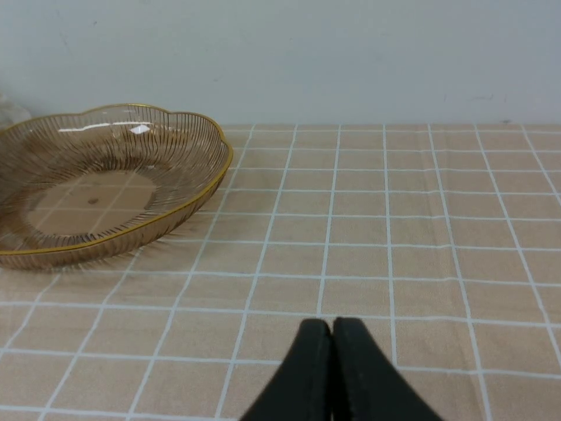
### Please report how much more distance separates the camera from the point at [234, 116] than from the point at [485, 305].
Looks like 0.271 m.

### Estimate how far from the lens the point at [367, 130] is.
The depth is 0.576 m.

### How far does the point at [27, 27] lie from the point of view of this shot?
It's roughly 0.573 m from the lens.

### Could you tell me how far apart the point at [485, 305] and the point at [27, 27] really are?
Close to 0.524 m.

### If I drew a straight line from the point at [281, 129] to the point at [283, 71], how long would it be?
Estimated: 0.063 m.

